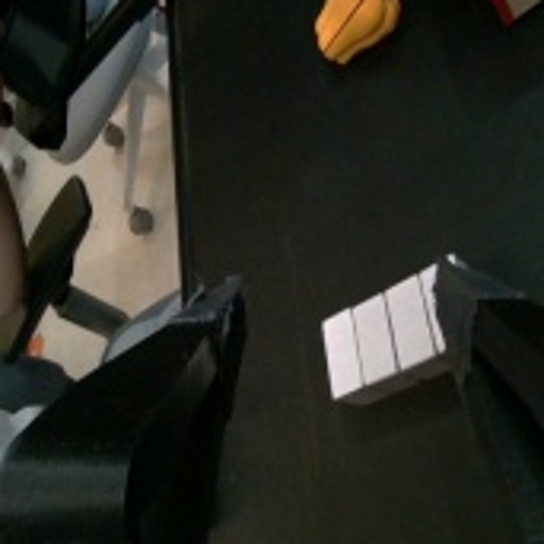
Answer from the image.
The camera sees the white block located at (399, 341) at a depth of 30.1 centimetres.
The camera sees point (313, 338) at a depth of 39.2 centimetres.
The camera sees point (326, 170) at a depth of 41.6 centimetres.
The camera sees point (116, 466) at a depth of 7.5 centimetres.
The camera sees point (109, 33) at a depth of 76.0 centimetres.
